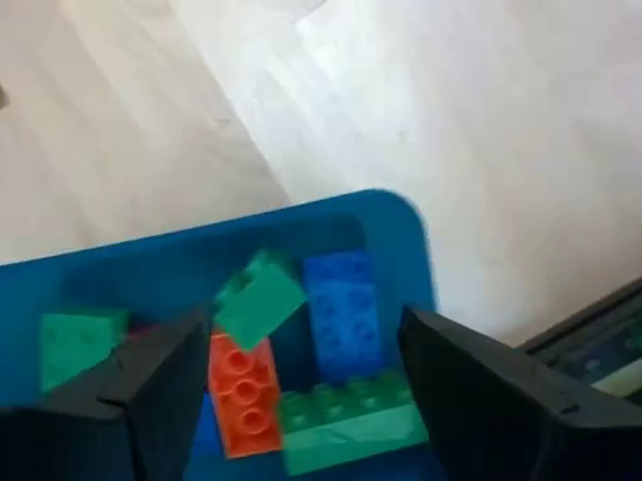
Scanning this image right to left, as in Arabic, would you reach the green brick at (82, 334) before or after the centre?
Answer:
After.
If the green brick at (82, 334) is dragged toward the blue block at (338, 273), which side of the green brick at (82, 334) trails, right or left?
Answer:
Left.
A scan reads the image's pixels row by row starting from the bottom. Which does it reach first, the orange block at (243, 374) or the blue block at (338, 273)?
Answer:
The orange block.
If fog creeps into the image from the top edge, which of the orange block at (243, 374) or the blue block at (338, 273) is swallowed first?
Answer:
The blue block.
